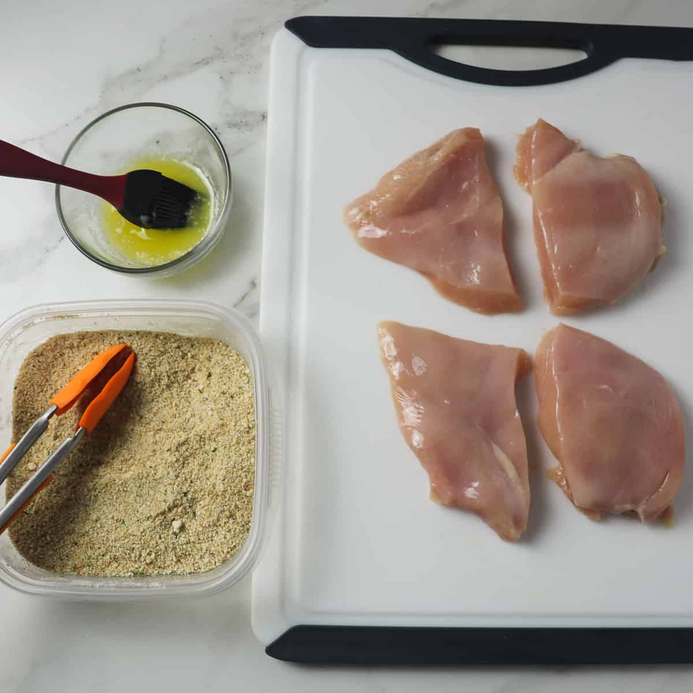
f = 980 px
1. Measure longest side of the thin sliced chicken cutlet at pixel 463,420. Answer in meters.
0.127
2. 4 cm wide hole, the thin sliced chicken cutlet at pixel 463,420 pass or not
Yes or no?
No.
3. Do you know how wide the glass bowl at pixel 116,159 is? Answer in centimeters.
10.3
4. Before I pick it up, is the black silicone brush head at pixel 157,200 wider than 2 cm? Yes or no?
Yes.
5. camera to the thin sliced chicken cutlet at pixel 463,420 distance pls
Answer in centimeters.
53.6
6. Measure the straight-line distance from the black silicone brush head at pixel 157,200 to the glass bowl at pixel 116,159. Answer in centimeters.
5.6
